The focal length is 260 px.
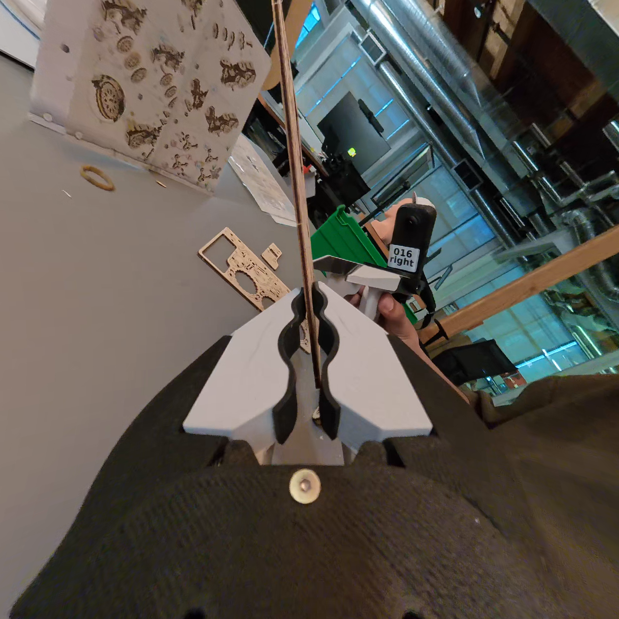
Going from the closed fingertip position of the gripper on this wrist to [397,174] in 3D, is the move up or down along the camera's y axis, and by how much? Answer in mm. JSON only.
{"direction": "up", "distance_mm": 597}

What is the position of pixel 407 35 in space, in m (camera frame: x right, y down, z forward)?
(1.641, -4.609, 4.370)

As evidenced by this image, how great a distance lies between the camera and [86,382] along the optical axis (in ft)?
0.42

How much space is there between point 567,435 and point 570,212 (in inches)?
165.86

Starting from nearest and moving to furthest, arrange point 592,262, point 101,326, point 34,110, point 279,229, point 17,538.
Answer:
point 17,538
point 101,326
point 34,110
point 279,229
point 592,262

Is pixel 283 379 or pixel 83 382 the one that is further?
pixel 83 382

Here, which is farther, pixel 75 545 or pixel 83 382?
pixel 83 382

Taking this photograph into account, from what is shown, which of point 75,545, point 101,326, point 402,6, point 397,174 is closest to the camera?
point 75,545

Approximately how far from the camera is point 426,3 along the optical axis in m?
3.73

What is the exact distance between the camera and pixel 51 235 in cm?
15.2

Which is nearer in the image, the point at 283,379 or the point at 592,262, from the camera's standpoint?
the point at 283,379

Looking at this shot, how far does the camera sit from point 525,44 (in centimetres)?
308.9

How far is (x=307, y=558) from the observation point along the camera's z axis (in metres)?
0.04

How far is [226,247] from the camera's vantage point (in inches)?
11.75

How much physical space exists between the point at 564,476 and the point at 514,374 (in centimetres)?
537.5

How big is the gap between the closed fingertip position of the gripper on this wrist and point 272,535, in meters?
0.12

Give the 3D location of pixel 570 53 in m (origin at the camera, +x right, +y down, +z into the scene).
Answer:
(2.689, -2.645, 2.679)

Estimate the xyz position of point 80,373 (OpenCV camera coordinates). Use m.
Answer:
(-0.112, 0.031, 0.127)

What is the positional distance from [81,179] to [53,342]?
5.38 inches

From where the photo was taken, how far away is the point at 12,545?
0.283 feet

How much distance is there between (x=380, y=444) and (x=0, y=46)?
0.36 meters

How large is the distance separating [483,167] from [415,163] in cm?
460.0

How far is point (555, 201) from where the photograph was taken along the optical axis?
3.46 meters

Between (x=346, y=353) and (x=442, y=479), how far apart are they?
42 mm

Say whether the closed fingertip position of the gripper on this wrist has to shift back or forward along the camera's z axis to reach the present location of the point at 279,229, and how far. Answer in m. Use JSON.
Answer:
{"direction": "forward", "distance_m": 0.336}

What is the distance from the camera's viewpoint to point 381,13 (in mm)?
4431

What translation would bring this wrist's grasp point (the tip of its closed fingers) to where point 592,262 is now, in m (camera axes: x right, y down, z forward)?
(2.383, -0.383, 2.032)
